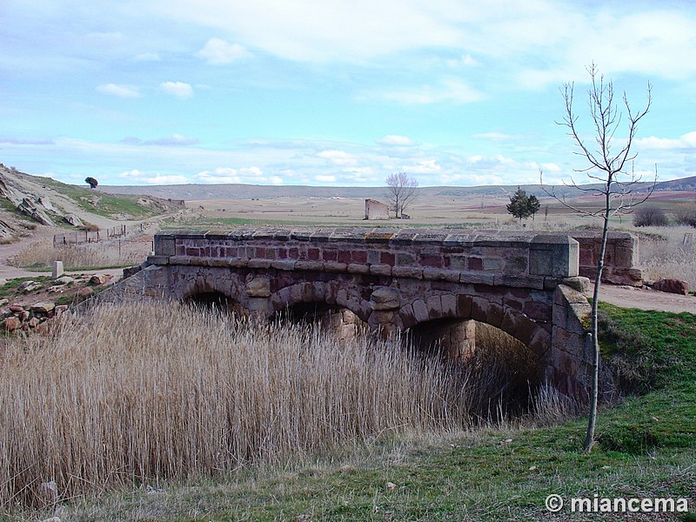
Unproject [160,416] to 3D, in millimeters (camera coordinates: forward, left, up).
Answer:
(5996, 1752, -1451)

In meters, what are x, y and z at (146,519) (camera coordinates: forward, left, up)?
(4.12, 1.29, -1.66)

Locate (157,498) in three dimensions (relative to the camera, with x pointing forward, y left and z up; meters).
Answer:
(4.81, 1.43, -1.78)

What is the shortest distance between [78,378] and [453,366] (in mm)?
4522

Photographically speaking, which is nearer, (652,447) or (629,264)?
(652,447)

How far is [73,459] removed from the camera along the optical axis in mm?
5566

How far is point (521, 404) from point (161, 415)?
4215 mm

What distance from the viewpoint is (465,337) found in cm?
960

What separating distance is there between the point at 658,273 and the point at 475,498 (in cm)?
842

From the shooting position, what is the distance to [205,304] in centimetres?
1188

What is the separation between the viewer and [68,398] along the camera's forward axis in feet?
18.9

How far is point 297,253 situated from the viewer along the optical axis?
1000cm

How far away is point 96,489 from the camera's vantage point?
531 centimetres

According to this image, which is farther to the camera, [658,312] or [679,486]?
[658,312]

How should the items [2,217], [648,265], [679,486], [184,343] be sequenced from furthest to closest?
[2,217], [648,265], [184,343], [679,486]

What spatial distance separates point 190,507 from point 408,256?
190 inches

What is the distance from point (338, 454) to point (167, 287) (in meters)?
7.65

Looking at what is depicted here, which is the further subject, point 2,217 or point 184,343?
point 2,217

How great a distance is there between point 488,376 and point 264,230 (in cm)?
494

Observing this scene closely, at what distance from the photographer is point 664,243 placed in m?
17.2

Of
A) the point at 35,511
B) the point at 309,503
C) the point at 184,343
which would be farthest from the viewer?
the point at 184,343

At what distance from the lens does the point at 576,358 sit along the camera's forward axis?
638 cm

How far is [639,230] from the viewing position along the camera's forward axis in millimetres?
22031
